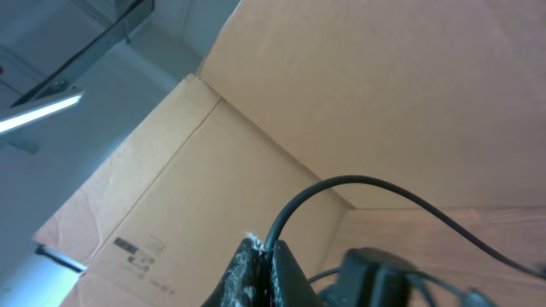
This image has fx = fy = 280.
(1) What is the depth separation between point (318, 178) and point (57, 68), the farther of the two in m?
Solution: 1.64
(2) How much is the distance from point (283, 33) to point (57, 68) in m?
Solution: 3.12
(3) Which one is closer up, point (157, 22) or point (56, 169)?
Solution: point (56, 169)
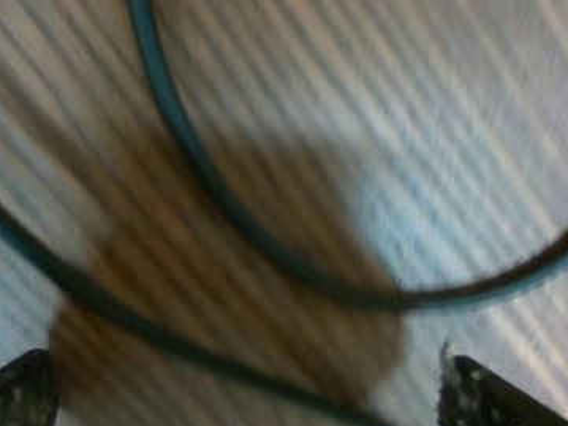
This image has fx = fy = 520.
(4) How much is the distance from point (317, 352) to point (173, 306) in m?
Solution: 0.03
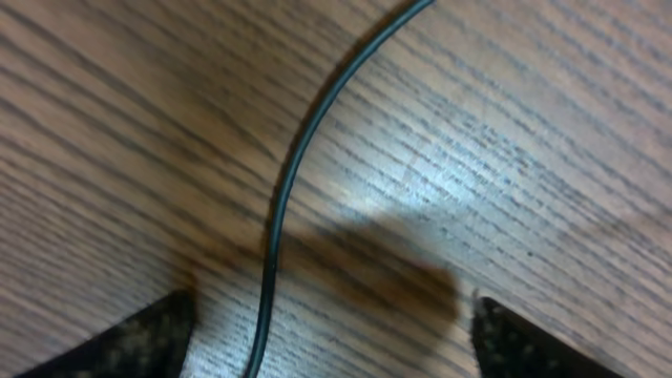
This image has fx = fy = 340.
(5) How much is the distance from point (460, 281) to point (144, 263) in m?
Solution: 0.09
